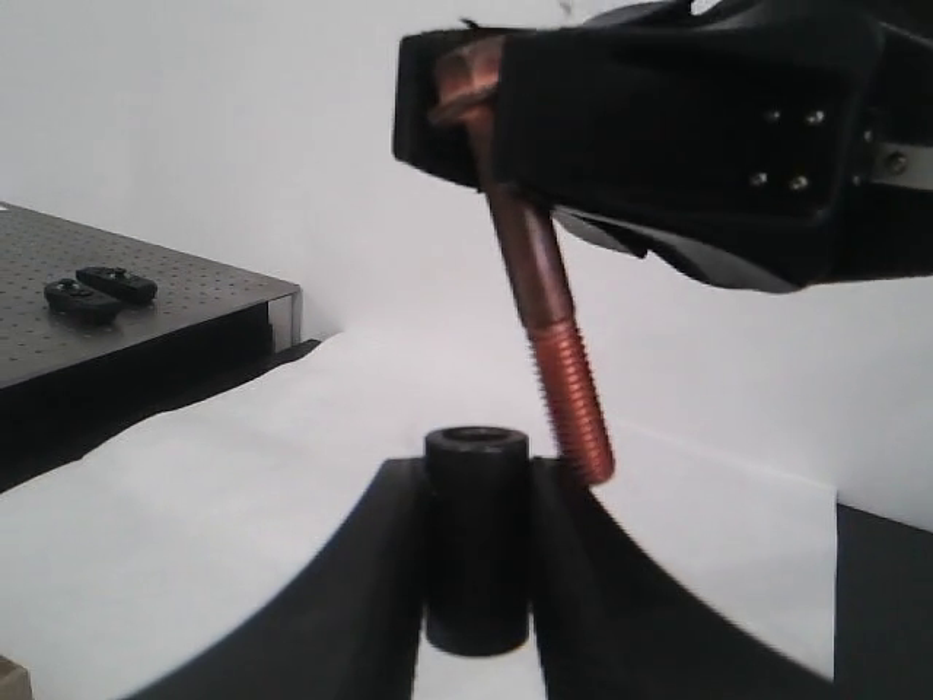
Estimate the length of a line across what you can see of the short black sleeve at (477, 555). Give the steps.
Physical size ≈ 3.4 cm
Endpoints: (477, 426), (477, 656)
Apparent size = 656 - 426 = 230 px
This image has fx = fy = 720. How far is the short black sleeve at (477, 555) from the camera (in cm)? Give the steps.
Distance = focal length × physical size / apparent size = 720 × 3.4 / 230 = 10.6 cm
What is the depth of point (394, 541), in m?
0.09
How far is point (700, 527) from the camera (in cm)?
60.0
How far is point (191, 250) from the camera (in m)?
0.97
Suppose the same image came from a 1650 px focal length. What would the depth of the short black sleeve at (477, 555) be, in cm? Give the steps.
Distance = focal length × physical size / apparent size = 1650 × 3.4 / 230 = 24.4 cm
